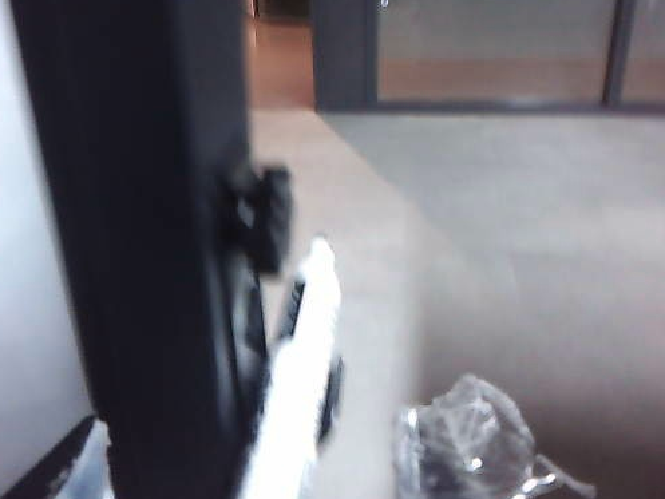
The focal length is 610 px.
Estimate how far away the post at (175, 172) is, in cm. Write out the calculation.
Physical size ≈ 3.6 cm
Edge pixels: (51, 196), (249, 158)
Size in pixels = √((249 − 51)² + (196 − 158)²) = 202 px
Depth = focal length × physical size ÷ size in pixels = 610 × 3.6 ÷ 202 = 10.9 cm
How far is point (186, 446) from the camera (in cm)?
12.5
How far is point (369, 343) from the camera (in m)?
1.436
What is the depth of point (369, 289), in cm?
162.7
